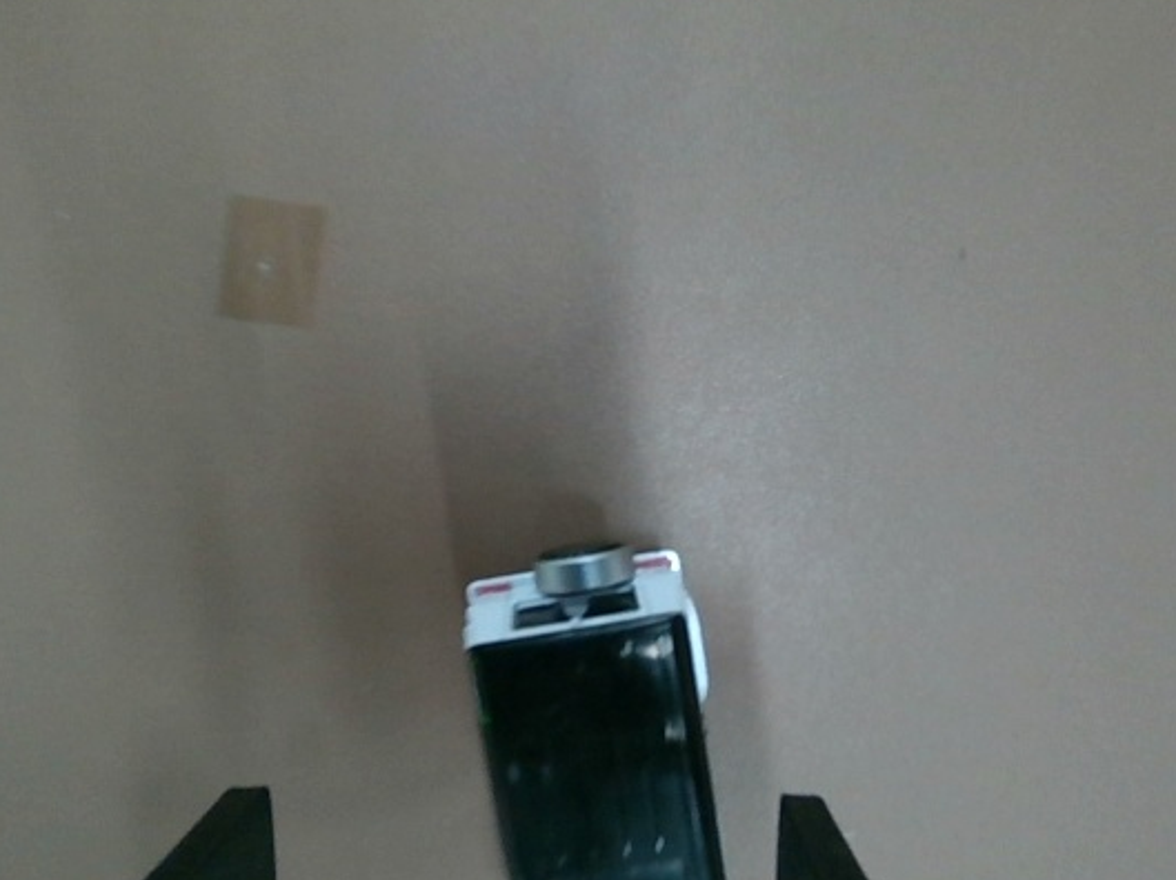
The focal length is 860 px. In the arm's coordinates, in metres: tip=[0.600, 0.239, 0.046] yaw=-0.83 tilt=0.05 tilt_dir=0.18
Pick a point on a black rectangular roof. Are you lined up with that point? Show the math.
Black rectangular roof: at (596, 801)
Spot straight below the gripper: (533, 812)
Offset right in the image ≈ 0.012 m
Offset up in the image ≈ 0.003 m
Image right, in the arm's axes = (cos(yaw), sin(yaw)) = (cos(-0.83), sin(-0.83)) = (0.675, -0.738)
Image up, in the arm's axes = (-sin(yaw), cos(yaw)) = (0.738, 0.675)
Move = offset right × image right + offset up × image up = 0.012 × (0.675, -0.738) + 0.003 × (0.738, 0.675) = (0.010, -0.007) m
Goal = tip + move = (0.600, 0.239) + (0.010, -0.007) = (0.610, 0.232) m
Distance to move = √(0.010² + (-0.007)²) = 0.012 m
Lined up (within 0.02 m)? 0.012 < 0.02, so yes
